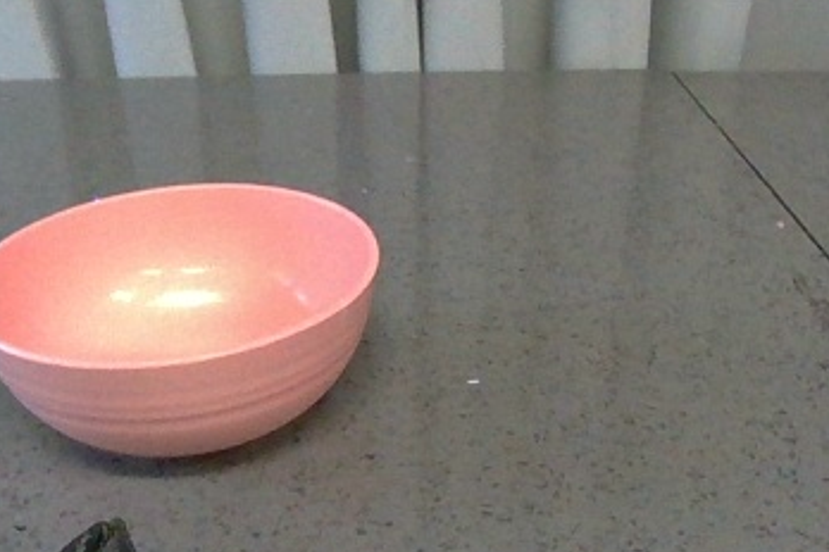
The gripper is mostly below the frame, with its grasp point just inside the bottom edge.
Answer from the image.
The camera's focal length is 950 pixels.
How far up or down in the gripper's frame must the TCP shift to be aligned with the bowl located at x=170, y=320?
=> Down 11.6 cm.
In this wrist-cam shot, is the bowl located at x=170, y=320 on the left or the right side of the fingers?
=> Left.
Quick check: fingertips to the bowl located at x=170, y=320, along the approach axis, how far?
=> 25.2 cm.
